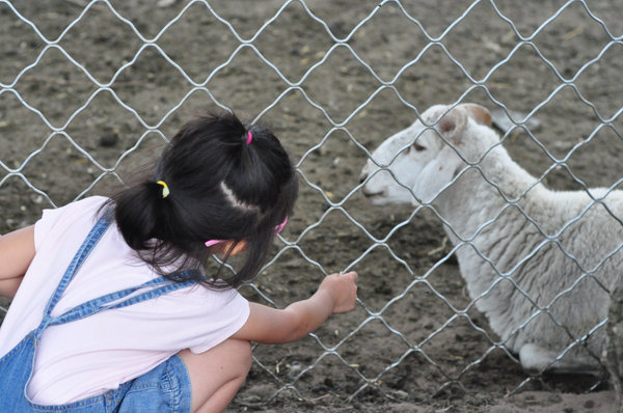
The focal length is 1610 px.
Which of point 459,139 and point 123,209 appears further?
point 459,139

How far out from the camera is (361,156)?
26.9ft

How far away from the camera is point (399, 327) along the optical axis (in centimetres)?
616

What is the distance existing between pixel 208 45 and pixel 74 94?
1.41 meters

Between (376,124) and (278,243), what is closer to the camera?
(278,243)

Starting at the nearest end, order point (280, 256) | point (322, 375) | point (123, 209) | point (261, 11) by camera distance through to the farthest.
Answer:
1. point (123, 209)
2. point (322, 375)
3. point (280, 256)
4. point (261, 11)

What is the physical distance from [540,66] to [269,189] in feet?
22.6

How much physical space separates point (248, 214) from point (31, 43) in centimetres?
628

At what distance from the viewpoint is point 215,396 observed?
386cm

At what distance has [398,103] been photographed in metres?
9.15

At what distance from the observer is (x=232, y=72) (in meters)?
9.41

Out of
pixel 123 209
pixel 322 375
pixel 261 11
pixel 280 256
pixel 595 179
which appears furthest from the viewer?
pixel 261 11

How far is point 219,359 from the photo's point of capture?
3811 mm

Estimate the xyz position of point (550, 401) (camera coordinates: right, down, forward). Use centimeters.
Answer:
(77, 62, 516)

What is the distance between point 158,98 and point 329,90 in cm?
103

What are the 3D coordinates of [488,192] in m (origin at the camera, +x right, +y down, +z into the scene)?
(0.70, -0.06, 6.39)

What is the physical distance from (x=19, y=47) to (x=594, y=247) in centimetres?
460

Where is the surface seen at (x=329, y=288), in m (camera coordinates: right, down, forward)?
(0.05, 0.22, 4.35)

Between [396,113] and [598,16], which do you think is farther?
[598,16]

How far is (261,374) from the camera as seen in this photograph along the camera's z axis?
5.48 m

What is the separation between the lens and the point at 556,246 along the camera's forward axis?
6176 millimetres

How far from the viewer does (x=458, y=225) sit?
6.60m

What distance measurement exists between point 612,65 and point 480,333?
14.8ft
